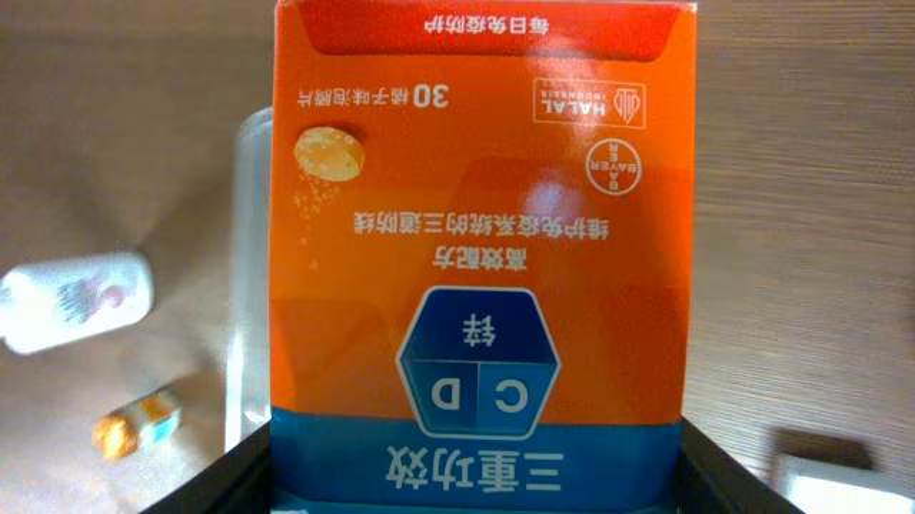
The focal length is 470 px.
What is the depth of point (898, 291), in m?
0.258
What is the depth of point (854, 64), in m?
0.250
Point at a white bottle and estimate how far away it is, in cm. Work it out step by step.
Location: (72, 299)
Opposite edges: (70, 258), (80, 338)
Span in pixels = √((80 - 70)² + (338 - 258)²) = 81 px
Physical span ≈ 6.4 cm
Distance = focal length × physical span / span in pixels = 470 × 6.4 / 81 = 37.1 cm
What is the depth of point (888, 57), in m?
0.246
